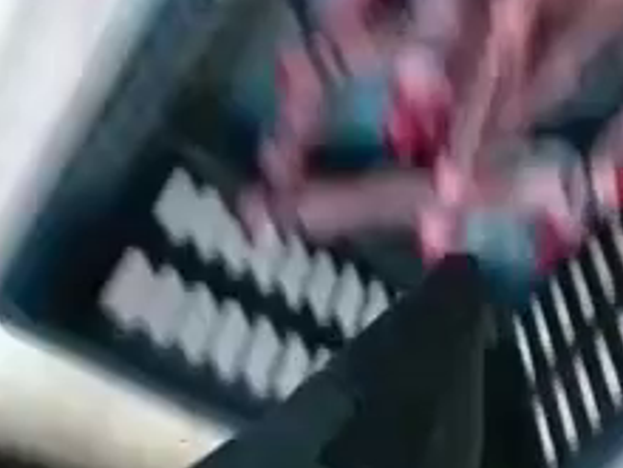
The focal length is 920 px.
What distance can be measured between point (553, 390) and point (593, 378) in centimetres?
1.1

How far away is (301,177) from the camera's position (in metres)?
0.20

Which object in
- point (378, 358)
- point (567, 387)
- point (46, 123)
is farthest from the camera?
point (46, 123)

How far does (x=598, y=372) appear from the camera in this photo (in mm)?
173

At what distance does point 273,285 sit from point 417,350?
117mm

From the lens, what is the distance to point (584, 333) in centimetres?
18.0

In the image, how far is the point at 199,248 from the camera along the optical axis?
0.19 metres

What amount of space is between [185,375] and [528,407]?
0.224 ft

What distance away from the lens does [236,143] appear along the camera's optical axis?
199 millimetres

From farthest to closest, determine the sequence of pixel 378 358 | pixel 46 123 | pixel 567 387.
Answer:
pixel 46 123 → pixel 567 387 → pixel 378 358

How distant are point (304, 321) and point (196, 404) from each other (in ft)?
0.10

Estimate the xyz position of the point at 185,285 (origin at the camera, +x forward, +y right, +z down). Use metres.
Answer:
(0.186, -0.023, 0.009)

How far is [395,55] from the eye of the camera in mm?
174

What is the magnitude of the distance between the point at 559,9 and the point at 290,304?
8.1 cm

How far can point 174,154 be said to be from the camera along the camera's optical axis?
19.9cm

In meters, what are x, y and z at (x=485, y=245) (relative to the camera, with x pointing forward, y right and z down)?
(0.195, 0.037, 0.003)

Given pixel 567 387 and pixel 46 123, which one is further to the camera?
pixel 46 123

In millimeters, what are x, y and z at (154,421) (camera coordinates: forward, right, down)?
(255, -39, 48)

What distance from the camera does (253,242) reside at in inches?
7.82

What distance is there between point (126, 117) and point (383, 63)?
5.0 cm

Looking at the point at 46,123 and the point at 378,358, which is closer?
the point at 378,358

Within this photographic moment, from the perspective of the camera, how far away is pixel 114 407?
0.836ft
